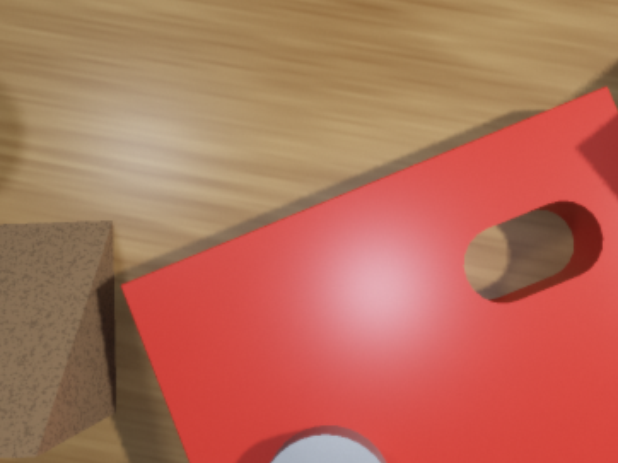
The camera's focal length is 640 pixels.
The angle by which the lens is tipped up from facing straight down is 6°.
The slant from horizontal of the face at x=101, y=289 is 90°.
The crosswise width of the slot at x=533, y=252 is 2.8 cm.
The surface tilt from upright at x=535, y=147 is 90°.
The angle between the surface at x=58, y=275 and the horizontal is 39°.
